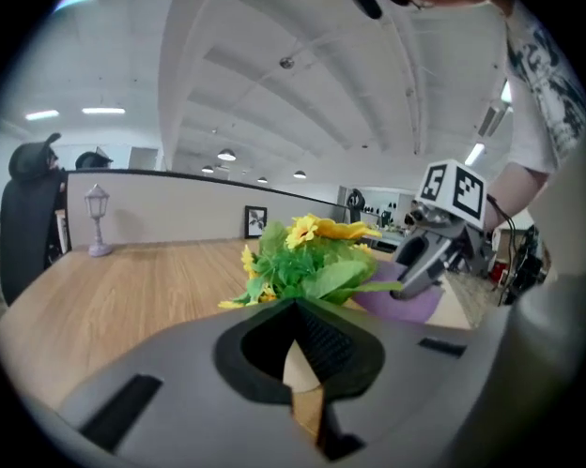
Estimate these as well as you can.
Estimate depth: the surface at (219,271).

It's 308 mm away.

hey which is further back, the surface at (369,120) or the plant @ (306,263)

The surface at (369,120) is more distant.

Farther one, the surface at (309,107) or the surface at (266,118)?

Farther: the surface at (266,118)

How far back from the lens is the surface at (187,285)?

229 mm or so.

